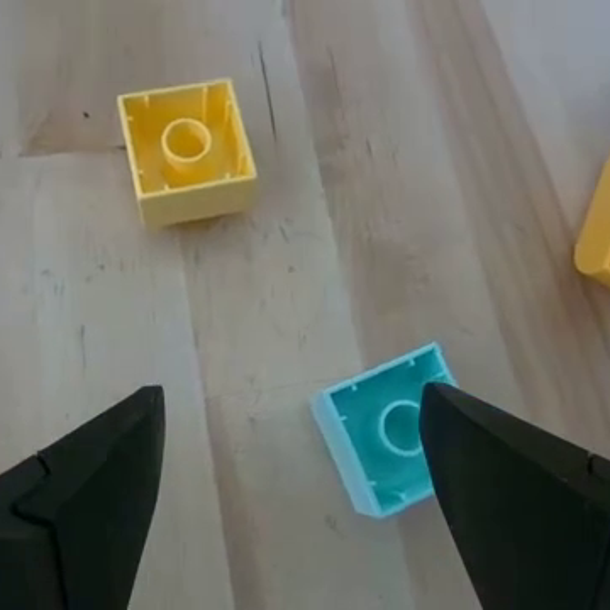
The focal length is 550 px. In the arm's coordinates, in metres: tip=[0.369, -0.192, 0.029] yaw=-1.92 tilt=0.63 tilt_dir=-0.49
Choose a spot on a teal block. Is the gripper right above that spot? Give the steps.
Teal block: at (382, 436)
Where the gripper would land: (268, 422)
Error right in the picture ≈ 0.024 m
Error up in the picture ≈ -0.004 m
Picture right, in the arm's axes = (cos(yaw), sin(yaw)) = (cos(-1.92), sin(-1.92)) = (-0.342, -0.940)
Picture up, in the arm's axes = (-sin(yaw), cos(yaw)) = (0.940, -0.342)
Move = error right * picture right + error up * picture up = 0.024 * (-0.342, -0.940) + (-0.004) * (0.940, -0.342) = (-0.012, -0.021) m
Goal = tip + move = (0.369, -0.192) + (-0.012, -0.021) = (0.357, -0.213) m
Length of the move = sqrt((-0.012)^2 + (-0.021)^2) = 0.024 m
Lined up (within 0.02 m)? 0.024 >= 0.02, so no
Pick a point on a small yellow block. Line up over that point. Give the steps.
Small yellow block: at (188, 153)
Where the gripper would land: (268, 422)
Error right in the picture ≈ -0.025 m
Error up in the picture ≈ 0.071 m
Picture right, in the arm's axes = (cos(yaw), sin(yaw)) = (cos(-1.92), sin(-1.92)) = (-0.342, -0.940)
Picture up, in the arm's axes = (-sin(yaw), cos(yaw)) = (0.940, -0.342)
Move = error right * picture right + error up * picture up = -0.025 * (-0.342, -0.940) + 0.071 * (0.940, -0.342) = (0.075, -0.001) m
Goal = tip + move = (0.369, -0.192) + (0.075, -0.001) = (0.444, -0.193) m
Length of the move = sqrt(0.075^2 + (-0.001)^2) = 0.075 m
Lined up already (within 0.02 m)? 0.075 >= 0.02, so no
